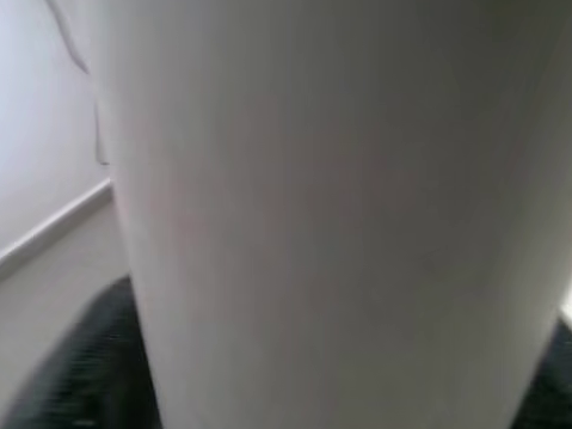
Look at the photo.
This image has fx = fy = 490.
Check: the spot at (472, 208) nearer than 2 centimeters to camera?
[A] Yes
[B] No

[B] No

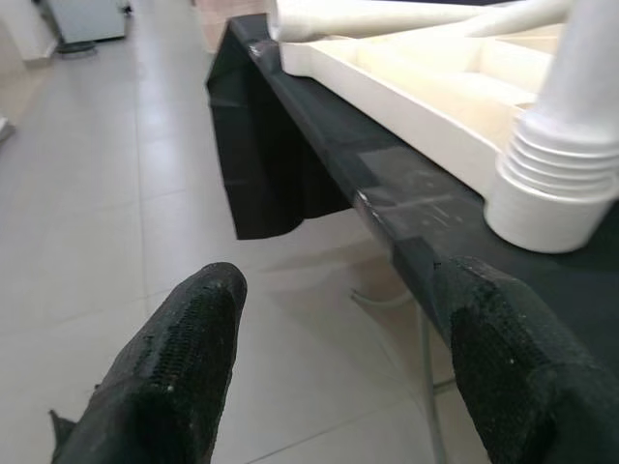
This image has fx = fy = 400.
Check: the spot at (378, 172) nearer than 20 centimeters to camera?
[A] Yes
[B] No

[B] No

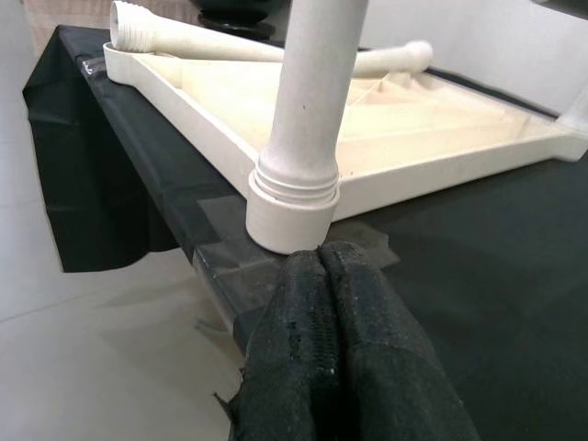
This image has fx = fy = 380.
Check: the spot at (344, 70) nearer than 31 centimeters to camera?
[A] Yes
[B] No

[A] Yes

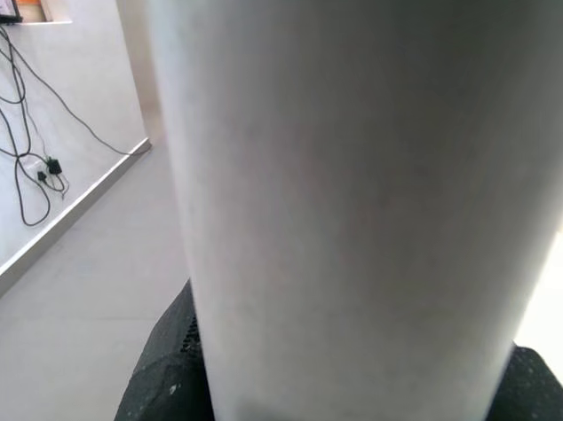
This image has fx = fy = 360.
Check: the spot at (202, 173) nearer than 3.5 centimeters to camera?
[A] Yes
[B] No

[B] No

